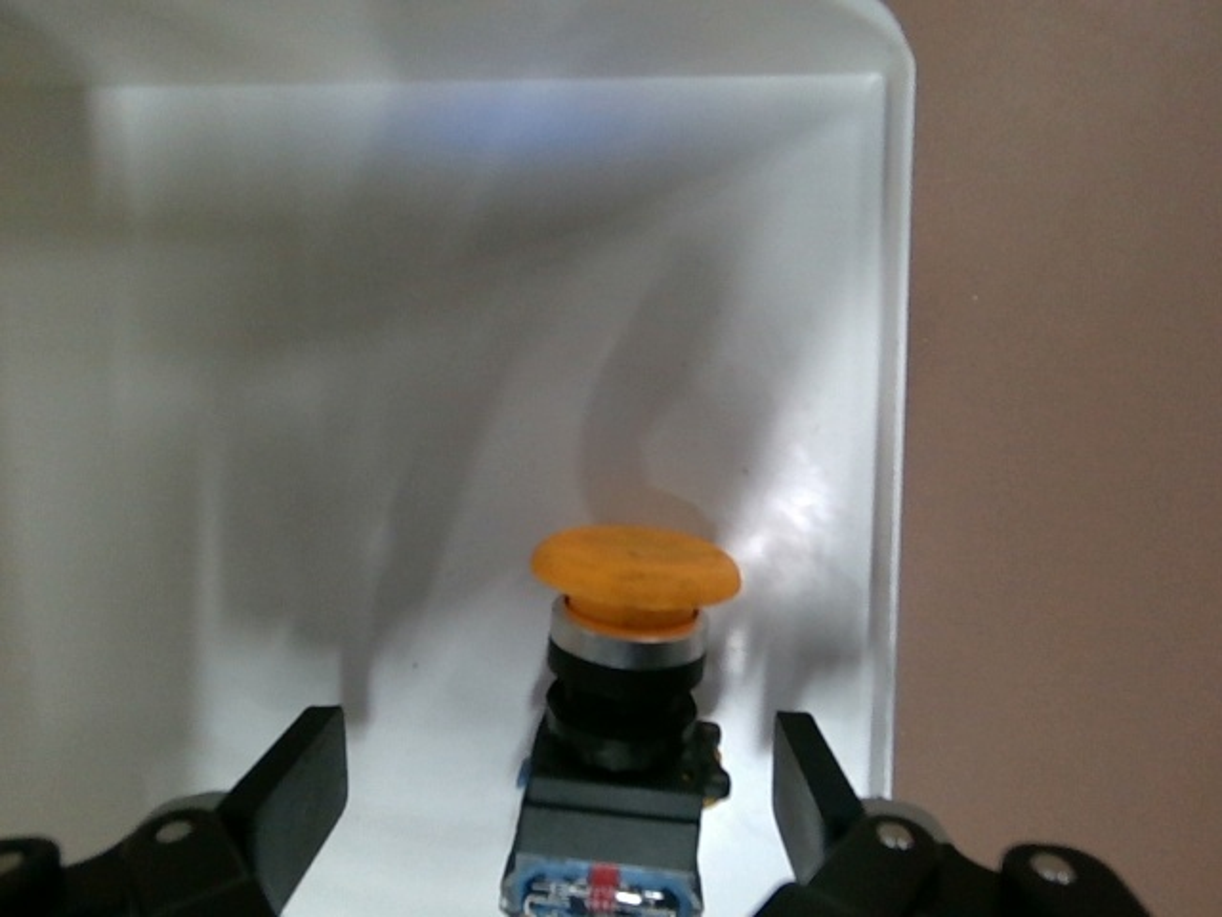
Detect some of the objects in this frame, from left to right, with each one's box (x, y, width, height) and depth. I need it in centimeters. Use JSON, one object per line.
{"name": "white plastic tray", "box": [0, 0, 913, 917], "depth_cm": 15.9}
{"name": "orange push button switch", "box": [531, 525, 210, 115], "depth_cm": 13.4}

